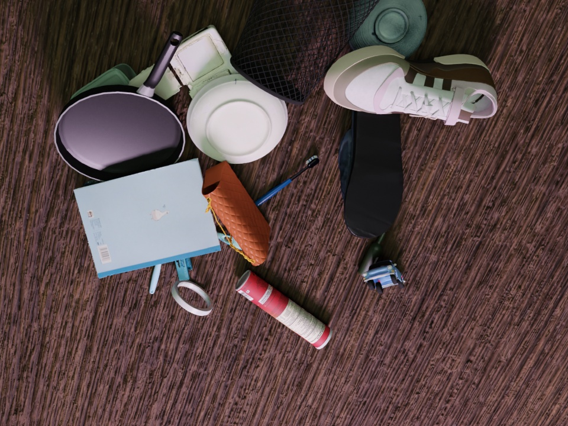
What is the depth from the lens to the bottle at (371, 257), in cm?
106.8
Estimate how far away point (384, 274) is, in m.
1.002
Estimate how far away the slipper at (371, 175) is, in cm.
98.5
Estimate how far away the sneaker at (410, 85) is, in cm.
87.8
